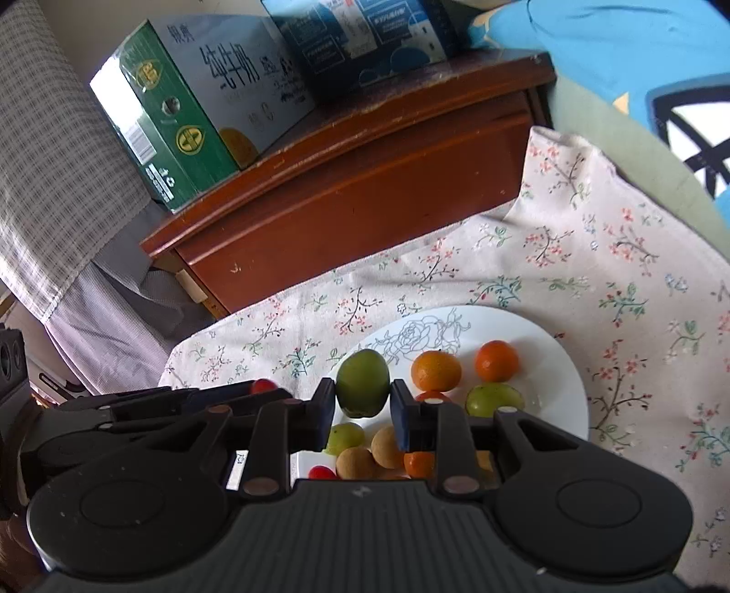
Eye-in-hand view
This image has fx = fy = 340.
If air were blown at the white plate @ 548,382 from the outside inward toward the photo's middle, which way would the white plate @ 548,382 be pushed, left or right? left
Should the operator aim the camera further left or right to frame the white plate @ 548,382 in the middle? right
